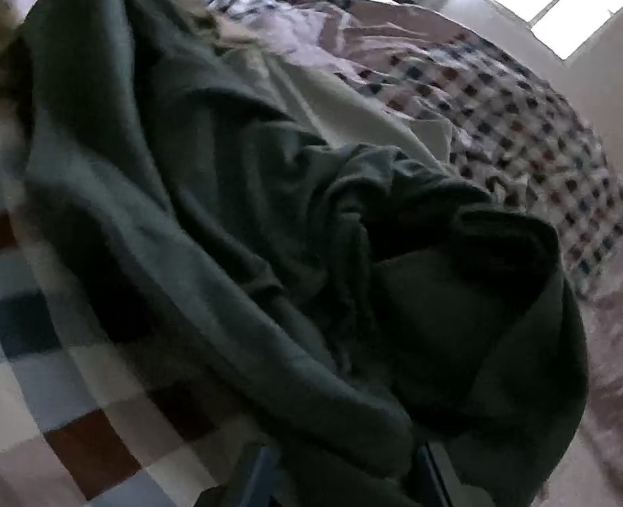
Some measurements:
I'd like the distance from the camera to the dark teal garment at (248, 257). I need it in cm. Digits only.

18.4

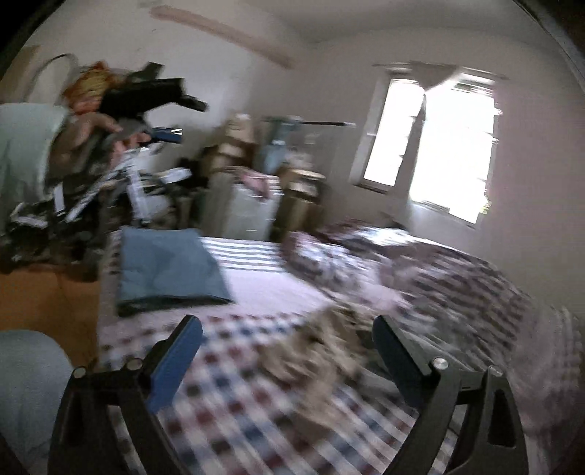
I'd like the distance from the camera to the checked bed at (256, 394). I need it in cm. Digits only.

28.8

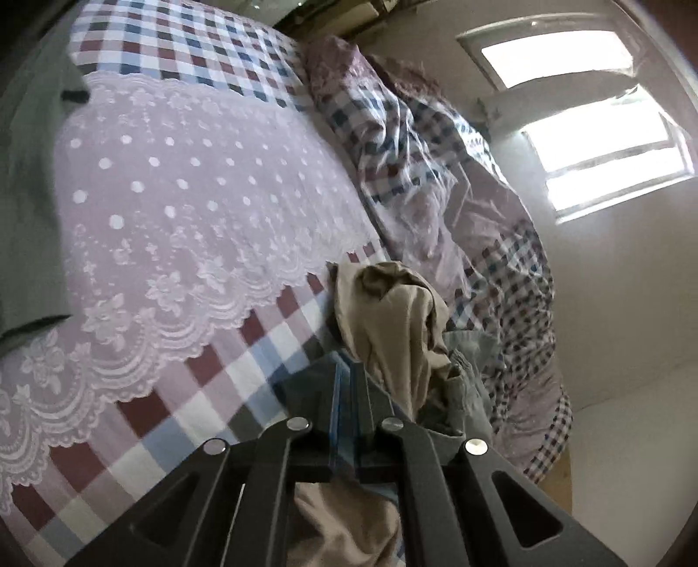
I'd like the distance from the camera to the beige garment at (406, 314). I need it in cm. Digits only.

25.4

